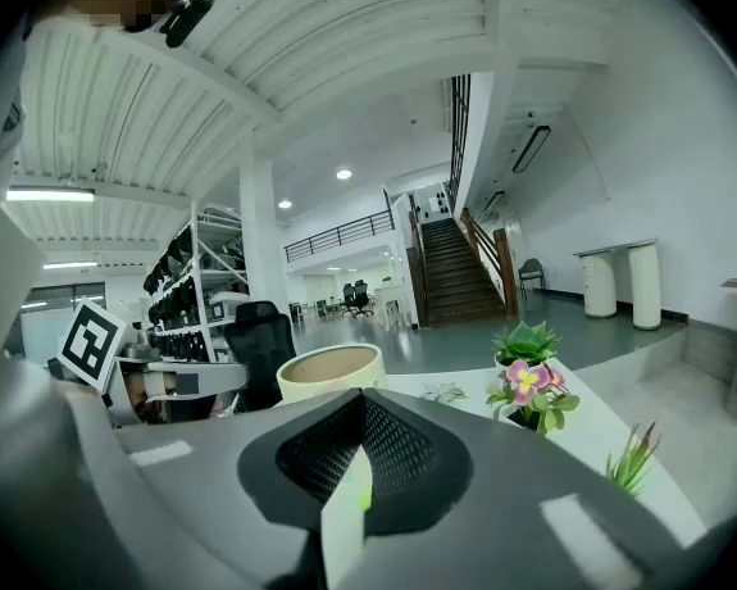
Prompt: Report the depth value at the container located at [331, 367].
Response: 14.6 in.

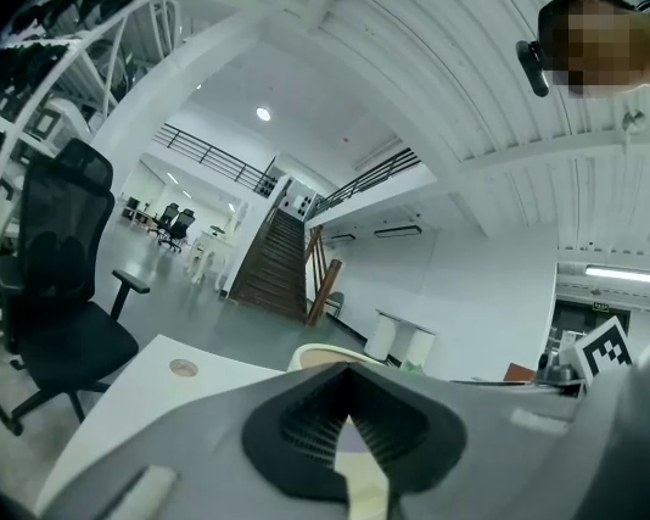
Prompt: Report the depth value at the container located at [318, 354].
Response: 8.9 in.

